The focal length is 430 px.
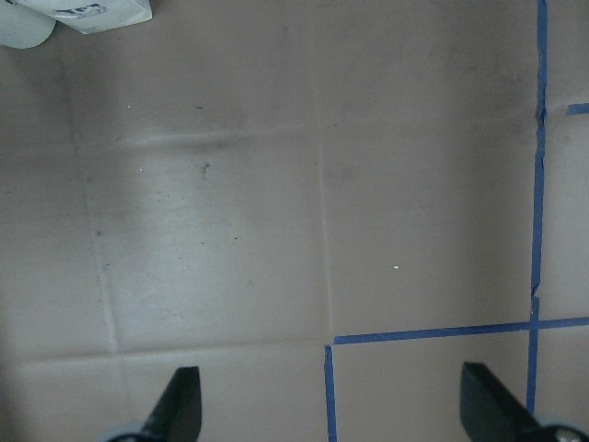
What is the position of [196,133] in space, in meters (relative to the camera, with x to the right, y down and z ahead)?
(-0.104, -0.093, 0.447)

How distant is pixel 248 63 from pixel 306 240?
194mm

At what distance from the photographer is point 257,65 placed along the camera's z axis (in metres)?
0.43

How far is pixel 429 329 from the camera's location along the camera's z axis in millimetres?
490

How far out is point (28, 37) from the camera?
16.19 inches

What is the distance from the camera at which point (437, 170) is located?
17.92 inches

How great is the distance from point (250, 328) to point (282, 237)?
0.11 m

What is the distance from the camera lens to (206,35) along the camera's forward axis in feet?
1.41

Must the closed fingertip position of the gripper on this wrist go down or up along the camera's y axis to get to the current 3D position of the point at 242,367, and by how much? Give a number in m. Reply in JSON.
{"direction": "down", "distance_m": 0.112}

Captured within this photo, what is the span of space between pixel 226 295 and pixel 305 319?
0.09 meters

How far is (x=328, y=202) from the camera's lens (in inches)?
18.17

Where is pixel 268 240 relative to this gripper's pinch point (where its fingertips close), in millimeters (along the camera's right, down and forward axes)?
(-42, -38, 310)

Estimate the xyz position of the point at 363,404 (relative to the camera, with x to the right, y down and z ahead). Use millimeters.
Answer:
(80, 218, 510)

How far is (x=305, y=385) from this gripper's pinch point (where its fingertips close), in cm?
36.9

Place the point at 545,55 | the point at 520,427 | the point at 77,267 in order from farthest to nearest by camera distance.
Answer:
the point at 77,267 > the point at 545,55 > the point at 520,427

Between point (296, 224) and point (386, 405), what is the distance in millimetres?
246

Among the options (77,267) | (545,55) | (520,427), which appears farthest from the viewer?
(77,267)

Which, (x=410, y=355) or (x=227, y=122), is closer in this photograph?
(x=227, y=122)

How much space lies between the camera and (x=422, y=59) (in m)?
0.43

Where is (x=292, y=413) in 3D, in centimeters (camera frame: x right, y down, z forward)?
(-0.4, 22.9, 51.2)

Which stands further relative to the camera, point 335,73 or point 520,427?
point 335,73

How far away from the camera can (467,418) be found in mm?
140

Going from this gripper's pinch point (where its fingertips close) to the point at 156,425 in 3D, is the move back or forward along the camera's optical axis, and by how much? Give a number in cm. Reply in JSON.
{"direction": "back", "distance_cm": 4.9}

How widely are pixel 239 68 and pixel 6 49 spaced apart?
238 mm

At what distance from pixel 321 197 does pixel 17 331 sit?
1.254 feet

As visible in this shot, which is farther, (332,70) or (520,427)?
(332,70)

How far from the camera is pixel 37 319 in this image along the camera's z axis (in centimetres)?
48.7
